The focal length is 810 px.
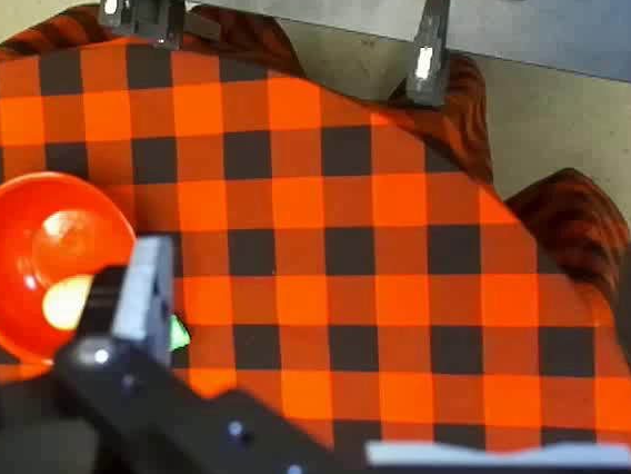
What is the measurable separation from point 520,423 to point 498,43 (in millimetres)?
307

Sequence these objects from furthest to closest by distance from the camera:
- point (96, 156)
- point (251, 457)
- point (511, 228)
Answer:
point (96, 156) → point (511, 228) → point (251, 457)

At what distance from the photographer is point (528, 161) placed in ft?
4.447

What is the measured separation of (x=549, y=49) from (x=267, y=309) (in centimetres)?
31.1

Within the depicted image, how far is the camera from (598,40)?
51.8cm

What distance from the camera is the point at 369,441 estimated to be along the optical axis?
69.7cm

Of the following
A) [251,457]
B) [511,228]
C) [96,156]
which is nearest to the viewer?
[251,457]

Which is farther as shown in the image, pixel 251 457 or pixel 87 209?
pixel 87 209

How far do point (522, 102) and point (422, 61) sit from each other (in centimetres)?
88.9

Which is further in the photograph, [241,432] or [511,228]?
[511,228]

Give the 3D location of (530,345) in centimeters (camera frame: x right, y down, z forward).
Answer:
(16.5, 8.3, 65.9)

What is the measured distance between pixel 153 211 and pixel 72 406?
598 mm

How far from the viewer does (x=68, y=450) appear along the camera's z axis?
0.372 feet

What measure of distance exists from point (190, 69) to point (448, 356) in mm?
314

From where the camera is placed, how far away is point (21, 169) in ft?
2.345

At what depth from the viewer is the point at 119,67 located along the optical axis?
0.679 metres

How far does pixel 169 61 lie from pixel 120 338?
1.907 ft

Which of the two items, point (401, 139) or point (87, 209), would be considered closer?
point (401, 139)

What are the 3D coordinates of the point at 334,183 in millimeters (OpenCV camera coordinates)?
(15, -44, 663)

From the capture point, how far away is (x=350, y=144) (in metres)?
0.656

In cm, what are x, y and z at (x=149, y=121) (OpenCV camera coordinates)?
(-14.2, -9.8, 68.3)

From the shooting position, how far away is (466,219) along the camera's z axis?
65.0 cm

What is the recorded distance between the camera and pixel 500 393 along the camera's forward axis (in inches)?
26.36
